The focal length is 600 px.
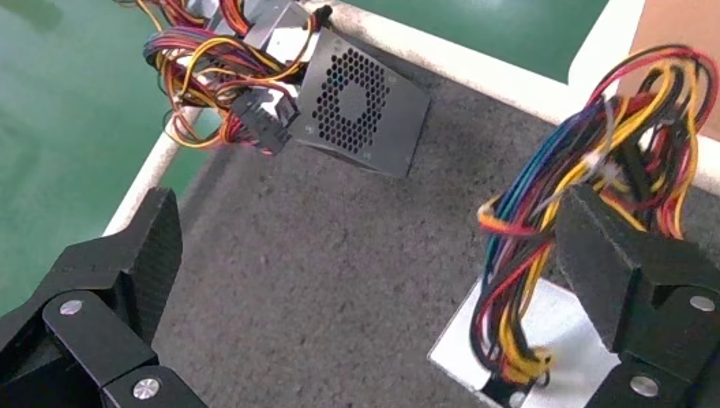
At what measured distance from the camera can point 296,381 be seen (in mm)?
572

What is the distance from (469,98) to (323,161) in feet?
0.579

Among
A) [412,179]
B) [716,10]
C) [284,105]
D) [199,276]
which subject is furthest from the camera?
[199,276]

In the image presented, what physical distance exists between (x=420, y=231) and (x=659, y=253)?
415 mm

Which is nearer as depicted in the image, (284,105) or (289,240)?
(284,105)

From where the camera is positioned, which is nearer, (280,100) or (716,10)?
(716,10)

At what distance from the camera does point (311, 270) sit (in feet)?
1.981

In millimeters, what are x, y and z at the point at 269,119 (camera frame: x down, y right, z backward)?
(-66, -71, -456)

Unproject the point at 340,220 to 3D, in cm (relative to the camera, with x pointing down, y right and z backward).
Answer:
(1.6, -2.1, -60.1)

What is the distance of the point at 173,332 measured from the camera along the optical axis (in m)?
0.700

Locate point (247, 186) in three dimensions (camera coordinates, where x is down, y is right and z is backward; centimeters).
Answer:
(-2.1, -13.4, -69.7)

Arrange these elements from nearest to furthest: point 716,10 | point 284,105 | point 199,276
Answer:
1. point 716,10
2. point 284,105
3. point 199,276

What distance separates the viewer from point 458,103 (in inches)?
21.66

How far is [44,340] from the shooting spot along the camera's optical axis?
10.5 centimetres

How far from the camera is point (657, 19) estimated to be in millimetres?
406

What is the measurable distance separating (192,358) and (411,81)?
38.8 centimetres

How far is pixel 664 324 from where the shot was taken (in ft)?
0.335

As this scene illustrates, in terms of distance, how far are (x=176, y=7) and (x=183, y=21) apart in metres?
0.019

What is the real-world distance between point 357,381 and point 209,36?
0.318 meters

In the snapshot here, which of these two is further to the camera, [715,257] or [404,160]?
[404,160]

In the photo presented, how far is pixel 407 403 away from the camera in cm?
49.7

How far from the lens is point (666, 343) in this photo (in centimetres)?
9.8

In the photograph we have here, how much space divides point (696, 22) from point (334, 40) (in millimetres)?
254
